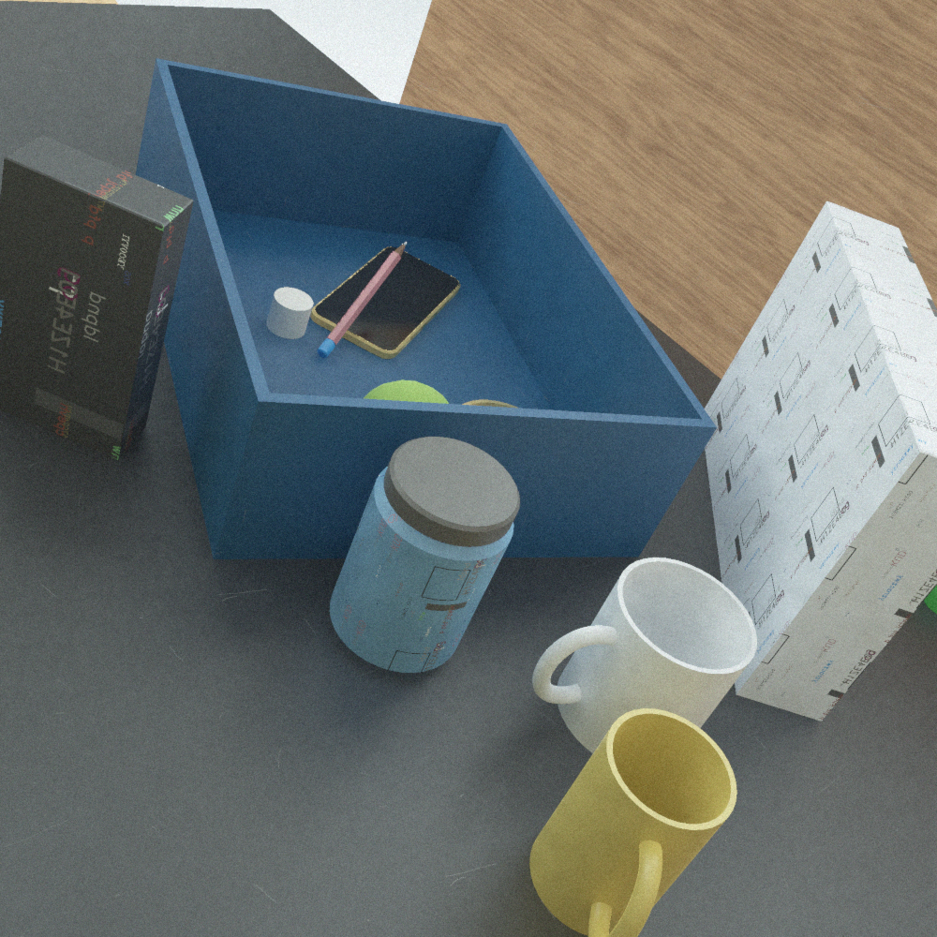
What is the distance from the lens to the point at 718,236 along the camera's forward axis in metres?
1.314

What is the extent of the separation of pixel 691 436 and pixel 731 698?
0.168 m

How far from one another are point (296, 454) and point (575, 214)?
2.952ft

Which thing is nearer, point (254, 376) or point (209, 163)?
point (254, 376)

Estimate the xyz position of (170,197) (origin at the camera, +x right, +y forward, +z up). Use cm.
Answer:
(-16.3, 62.9, 14.8)

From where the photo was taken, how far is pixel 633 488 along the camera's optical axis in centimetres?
75.1

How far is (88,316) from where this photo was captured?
649 millimetres

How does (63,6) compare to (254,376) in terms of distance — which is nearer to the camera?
(254,376)

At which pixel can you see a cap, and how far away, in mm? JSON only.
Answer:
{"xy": [290, 313], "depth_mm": 842}

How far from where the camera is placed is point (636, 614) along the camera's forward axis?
0.692 metres

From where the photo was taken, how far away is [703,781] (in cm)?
56.1

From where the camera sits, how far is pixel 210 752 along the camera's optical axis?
0.574 meters

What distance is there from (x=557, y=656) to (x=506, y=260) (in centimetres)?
45.5

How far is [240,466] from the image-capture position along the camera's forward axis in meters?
0.627

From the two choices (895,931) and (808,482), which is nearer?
(895,931)

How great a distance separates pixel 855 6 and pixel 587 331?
54.1 centimetres

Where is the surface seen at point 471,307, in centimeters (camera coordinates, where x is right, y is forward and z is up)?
(0.3, 98.1, 13.7)

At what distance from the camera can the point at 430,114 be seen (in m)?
0.962
